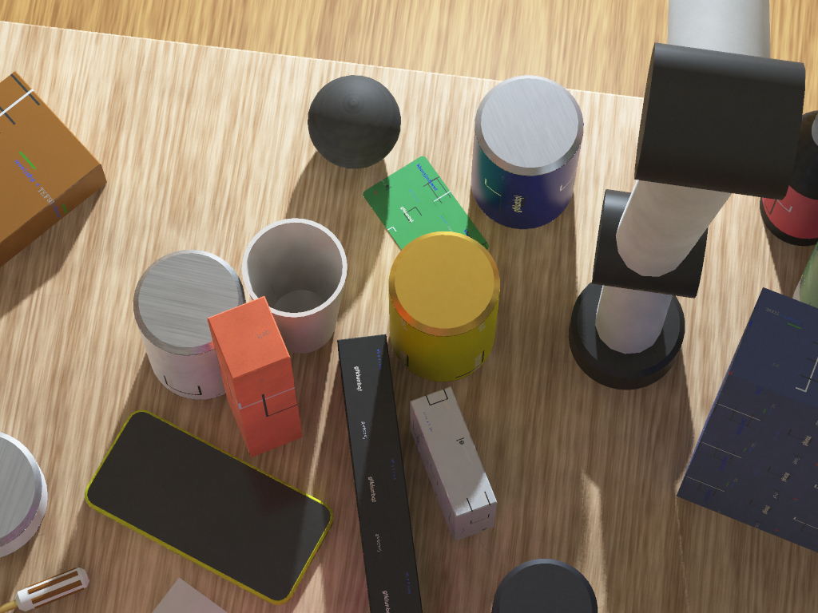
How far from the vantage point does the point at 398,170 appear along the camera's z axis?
66.98 inches

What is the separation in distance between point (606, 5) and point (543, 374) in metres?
0.96

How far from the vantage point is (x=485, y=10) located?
2.53 metres

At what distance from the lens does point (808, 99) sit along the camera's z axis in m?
2.50

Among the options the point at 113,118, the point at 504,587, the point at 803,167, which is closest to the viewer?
the point at 504,587

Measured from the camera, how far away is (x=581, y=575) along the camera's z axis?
1.48 meters

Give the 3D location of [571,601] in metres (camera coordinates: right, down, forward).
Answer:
(0.102, 0.185, 1.475)

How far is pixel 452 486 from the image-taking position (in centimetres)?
155.3

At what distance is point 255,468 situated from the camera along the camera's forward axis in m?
1.62

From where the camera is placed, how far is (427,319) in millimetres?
1549

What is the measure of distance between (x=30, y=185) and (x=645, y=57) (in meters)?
1.01

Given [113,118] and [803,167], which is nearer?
[803,167]

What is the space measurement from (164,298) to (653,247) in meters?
0.38

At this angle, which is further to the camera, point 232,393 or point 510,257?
point 510,257

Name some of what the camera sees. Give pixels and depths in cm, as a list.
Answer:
- card (418,205): 169.2 cm
- can (526,152): 158.8 cm

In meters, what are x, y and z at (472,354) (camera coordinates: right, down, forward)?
(0.043, 0.033, 1.605)

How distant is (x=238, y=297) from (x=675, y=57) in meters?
0.60

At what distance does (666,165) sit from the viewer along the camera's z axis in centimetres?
101.3
